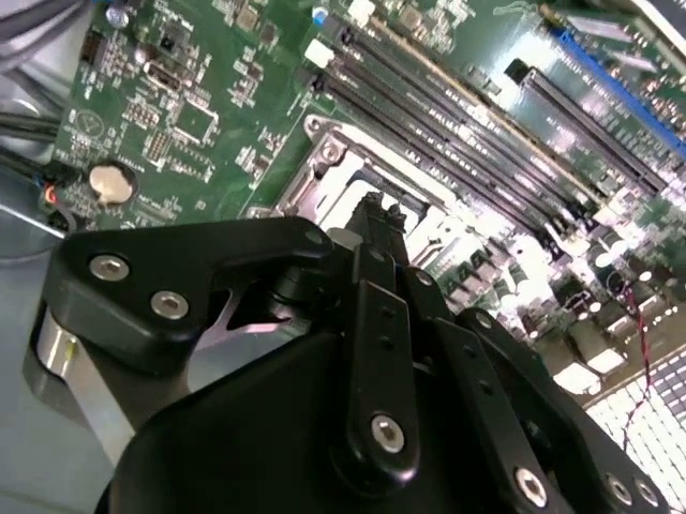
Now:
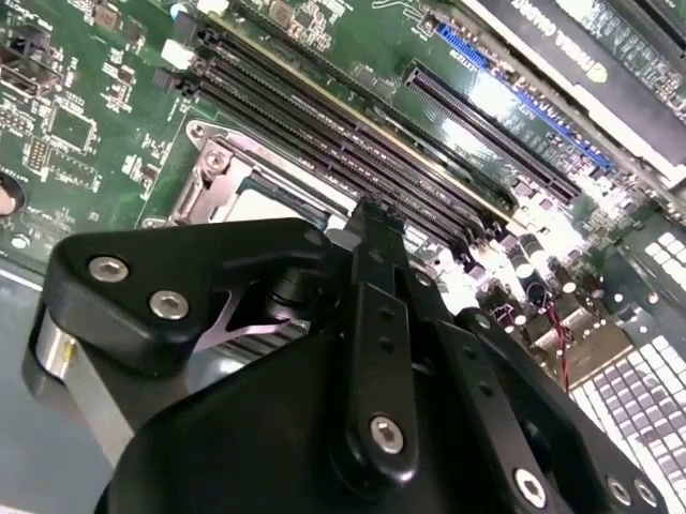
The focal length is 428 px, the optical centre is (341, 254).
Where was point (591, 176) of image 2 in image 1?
[674, 171]
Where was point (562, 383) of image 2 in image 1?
[634, 367]
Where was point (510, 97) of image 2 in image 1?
[609, 98]
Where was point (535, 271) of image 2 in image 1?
[613, 260]
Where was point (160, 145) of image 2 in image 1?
[275, 137]
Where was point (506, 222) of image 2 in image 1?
[593, 213]
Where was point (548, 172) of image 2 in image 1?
[639, 167]
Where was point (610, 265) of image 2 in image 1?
[680, 256]
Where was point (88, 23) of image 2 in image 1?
[227, 24]
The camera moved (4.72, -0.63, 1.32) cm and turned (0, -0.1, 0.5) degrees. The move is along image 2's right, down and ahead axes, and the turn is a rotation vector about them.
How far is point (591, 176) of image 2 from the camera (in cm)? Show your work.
Same point in image 1: (674, 171)
Lens distortion: small
Corrected for the turn = (674, 171) rotated by (0, 0.1, -0.5) degrees = (674, 168)
Disparity in x = 674 − 591 = 83 px
Pixels from centre = 674 − 341 = 333 px
Depth = (focal length × move right − pixels from centre × move ahead) / disparity = (428 × 4.72 − 333 × 1.32) / 83 = (2020.16 − 439.56) / 83 = 1580.6 / 83 = 19.0 cm
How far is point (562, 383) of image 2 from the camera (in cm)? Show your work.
Same point in image 1: (634, 367)
Lens distortion: small
Corrected for the turn = (634, 367) rotated by (0, 0.1, -0.5) degrees = (636, 365)
Disparity in x = 636 − 562 = 74 px
Pixels from centre = 636 − 341 = 295 px
Depth = (focal length × move right − pixels from centre × move ahead) / disparity = (428 × 4.72 − 295 × 1.32) / 74 = (2020.16 − 389.4) / 74 = 1630.76 / 74 = 22.0 cm
